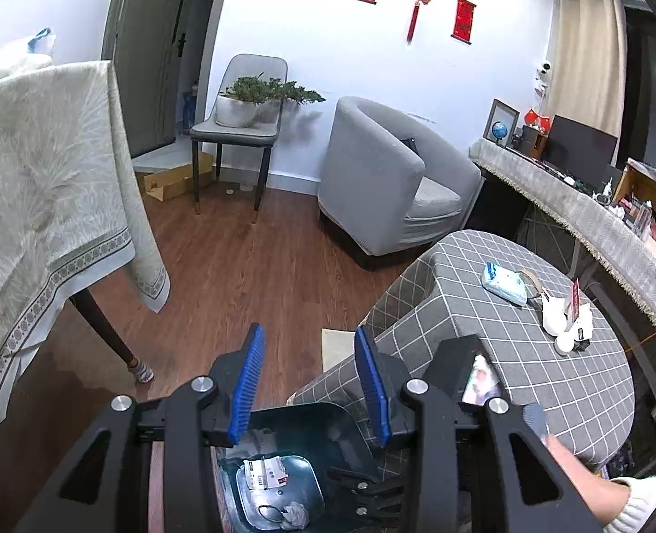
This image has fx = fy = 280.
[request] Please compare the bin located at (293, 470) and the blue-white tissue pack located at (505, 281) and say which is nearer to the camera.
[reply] blue-white tissue pack
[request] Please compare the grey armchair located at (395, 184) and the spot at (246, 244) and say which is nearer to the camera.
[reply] grey armchair located at (395, 184)
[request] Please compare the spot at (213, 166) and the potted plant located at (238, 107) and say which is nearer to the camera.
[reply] potted plant located at (238, 107)
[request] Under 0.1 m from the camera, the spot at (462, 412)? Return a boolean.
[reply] true
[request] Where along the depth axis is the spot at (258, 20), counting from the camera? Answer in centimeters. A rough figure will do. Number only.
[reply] 111
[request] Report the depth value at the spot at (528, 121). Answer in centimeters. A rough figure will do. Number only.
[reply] 142
